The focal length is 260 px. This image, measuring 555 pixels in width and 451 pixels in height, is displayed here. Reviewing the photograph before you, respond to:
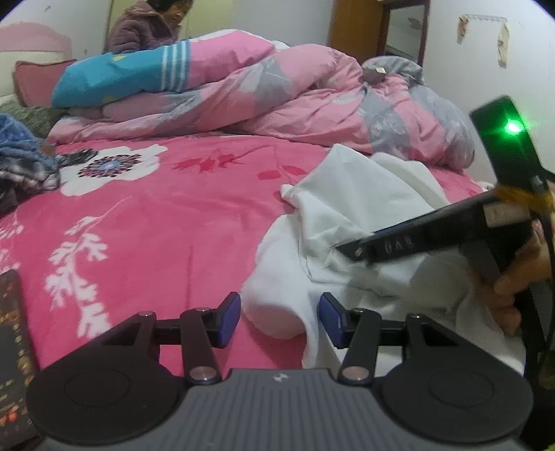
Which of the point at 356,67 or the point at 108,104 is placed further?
the point at 356,67

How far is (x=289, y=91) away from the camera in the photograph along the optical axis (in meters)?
0.678

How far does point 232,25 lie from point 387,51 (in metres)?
1.811

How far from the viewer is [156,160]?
44.1 cm

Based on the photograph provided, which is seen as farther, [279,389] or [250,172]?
[250,172]

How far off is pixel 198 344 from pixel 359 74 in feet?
3.481

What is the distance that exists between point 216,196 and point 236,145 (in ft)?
0.936

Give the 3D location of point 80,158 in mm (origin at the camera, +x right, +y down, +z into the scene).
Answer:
(-416, -167, 407)

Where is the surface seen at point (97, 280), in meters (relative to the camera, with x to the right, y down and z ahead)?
(-0.148, 0.035, 0.173)

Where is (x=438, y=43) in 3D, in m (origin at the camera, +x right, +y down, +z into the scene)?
(1.350, -1.654, 1.406)

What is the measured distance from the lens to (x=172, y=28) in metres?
0.759

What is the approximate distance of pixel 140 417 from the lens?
0.040 metres

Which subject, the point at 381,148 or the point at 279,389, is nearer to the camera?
the point at 279,389

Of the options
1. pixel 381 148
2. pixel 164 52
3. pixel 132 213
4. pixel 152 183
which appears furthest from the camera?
pixel 381 148

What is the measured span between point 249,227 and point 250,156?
286mm

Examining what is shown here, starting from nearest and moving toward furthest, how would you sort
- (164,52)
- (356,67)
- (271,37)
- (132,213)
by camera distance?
(132,213) < (164,52) < (356,67) < (271,37)

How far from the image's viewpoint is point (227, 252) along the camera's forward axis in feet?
0.789

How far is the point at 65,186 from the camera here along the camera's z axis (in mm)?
322

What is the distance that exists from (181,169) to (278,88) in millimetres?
420

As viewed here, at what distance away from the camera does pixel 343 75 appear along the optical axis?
31.76 inches

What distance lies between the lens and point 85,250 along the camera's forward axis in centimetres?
19.1

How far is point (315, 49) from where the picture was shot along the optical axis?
28.87 inches

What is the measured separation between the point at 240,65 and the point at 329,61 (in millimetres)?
333
